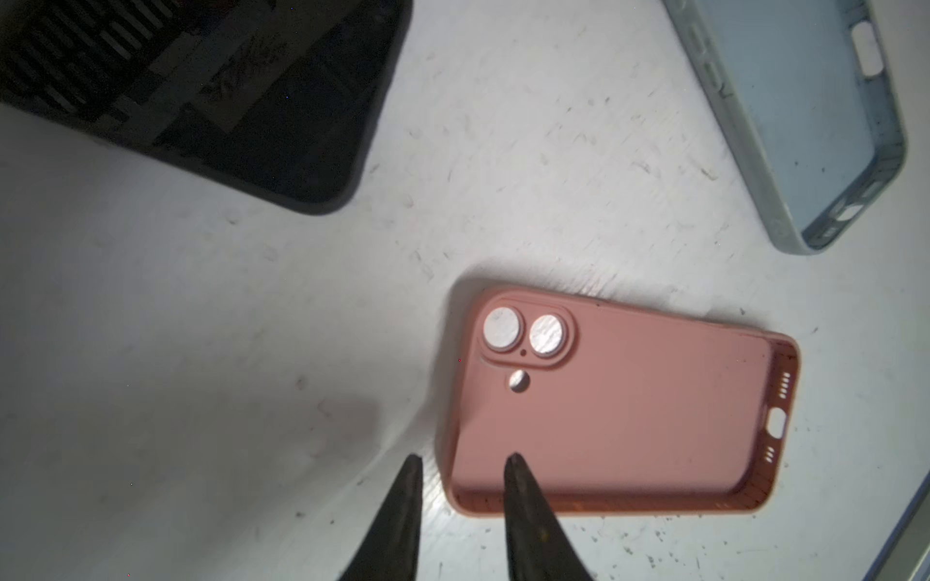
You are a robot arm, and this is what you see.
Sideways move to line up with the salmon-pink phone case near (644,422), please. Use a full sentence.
Measured left/right from the fingertips, the salmon-pink phone case near (644,422) sits 7.5 cm to the right.
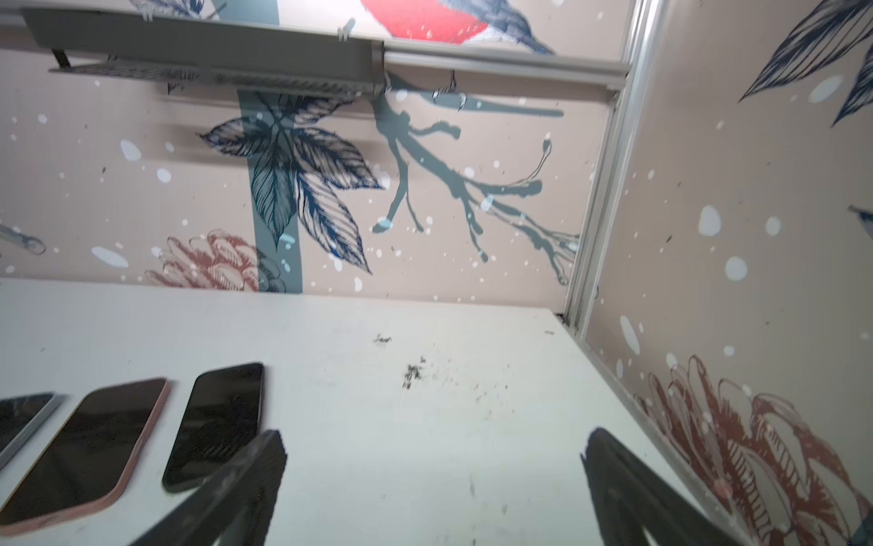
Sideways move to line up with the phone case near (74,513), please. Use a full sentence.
Measured left/right from the fingertips, the phone case near (74,513) sits 28.0 cm to the left.
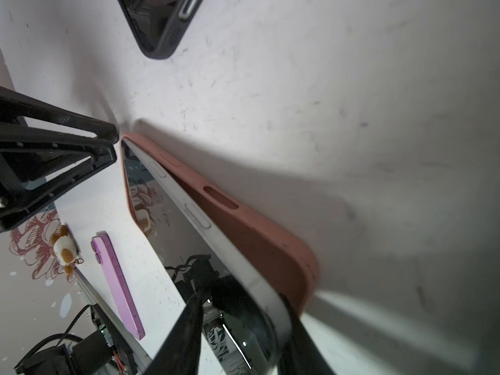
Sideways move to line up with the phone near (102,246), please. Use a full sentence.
Measured left/right from the fingertips, the phone near (102,246) sits 18.2 cm to the left.
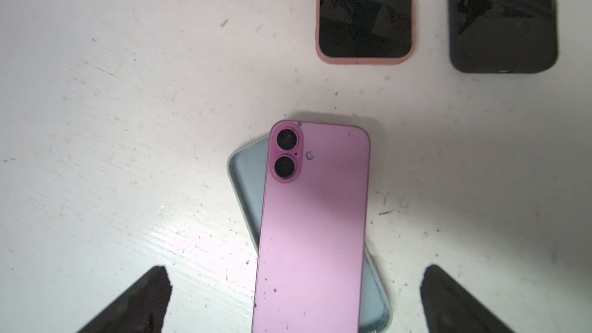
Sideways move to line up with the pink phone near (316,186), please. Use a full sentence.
Measured left/right from the fingertips, the pink phone near (316,186) sits 1.6 cm to the right.
